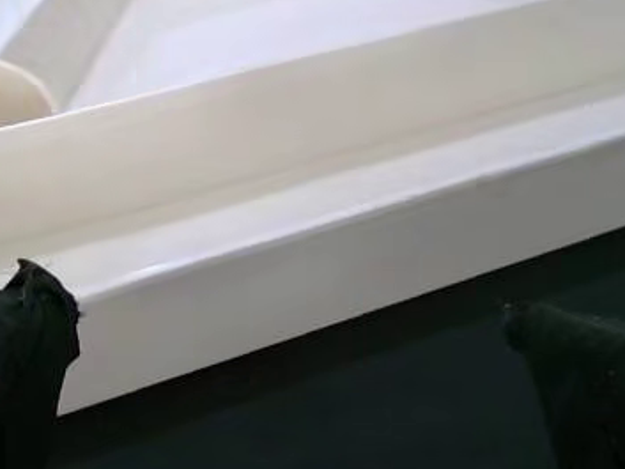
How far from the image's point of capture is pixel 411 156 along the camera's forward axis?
18.8 cm

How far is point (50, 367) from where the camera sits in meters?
0.090

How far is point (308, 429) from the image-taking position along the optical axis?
144 millimetres

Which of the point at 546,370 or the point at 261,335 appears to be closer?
the point at 546,370

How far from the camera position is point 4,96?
16.3cm

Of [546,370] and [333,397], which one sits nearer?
[546,370]

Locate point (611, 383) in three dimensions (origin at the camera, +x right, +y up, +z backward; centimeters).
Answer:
(3.2, -1.6, -8.2)

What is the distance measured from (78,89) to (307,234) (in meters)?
0.103

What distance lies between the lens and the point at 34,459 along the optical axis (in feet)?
0.276

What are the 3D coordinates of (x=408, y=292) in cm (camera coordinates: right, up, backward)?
(2.0, -1.3, -15.9)

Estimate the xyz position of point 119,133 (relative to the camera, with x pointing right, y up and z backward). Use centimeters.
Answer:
(-4.3, 2.2, -15.8)

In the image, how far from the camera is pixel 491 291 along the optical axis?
16.7cm

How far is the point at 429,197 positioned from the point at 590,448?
0.065m

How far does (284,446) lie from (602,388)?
0.240 feet

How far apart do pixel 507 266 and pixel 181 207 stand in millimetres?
77

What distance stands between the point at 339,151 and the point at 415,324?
50 mm

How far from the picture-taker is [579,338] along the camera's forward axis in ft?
0.296

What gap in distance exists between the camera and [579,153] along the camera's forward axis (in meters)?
0.153

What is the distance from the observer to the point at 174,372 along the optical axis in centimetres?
14.2

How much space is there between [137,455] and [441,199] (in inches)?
3.01
